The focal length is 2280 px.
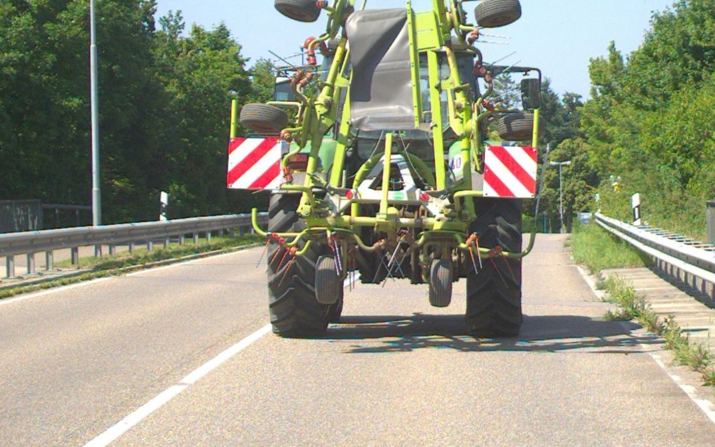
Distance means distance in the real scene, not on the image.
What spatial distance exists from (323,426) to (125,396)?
2.22 metres

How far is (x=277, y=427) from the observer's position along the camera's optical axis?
13.8m

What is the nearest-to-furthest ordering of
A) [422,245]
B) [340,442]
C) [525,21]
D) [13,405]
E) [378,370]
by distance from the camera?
[340,442], [13,405], [378,370], [525,21], [422,245]

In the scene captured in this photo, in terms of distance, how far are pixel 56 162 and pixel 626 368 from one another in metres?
41.3

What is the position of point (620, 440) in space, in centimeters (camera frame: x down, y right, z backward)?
(124, 152, -1311)

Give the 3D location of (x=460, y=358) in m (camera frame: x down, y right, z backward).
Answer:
(1.10, 0.84, -18.66)

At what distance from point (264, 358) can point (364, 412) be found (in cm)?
436

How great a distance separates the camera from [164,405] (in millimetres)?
15091

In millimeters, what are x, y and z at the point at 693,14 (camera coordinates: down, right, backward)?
(-5537, 8952, -60422)

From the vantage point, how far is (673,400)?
49.9ft

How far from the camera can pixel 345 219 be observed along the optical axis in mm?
18658

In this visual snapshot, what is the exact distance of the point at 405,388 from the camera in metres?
16.2

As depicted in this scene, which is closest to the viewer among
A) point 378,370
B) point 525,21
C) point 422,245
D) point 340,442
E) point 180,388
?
point 340,442

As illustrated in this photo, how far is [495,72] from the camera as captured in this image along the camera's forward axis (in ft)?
62.3

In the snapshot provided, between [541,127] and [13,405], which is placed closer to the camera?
[13,405]

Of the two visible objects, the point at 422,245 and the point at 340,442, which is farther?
the point at 422,245

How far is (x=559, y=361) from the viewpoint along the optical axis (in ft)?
60.3

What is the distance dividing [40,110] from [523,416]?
4065cm

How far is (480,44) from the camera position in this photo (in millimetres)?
18970

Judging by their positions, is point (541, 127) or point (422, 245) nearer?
point (541, 127)

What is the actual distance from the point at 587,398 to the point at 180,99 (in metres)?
62.2

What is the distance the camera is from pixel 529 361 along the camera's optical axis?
1836 cm

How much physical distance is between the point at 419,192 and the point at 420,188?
149 millimetres
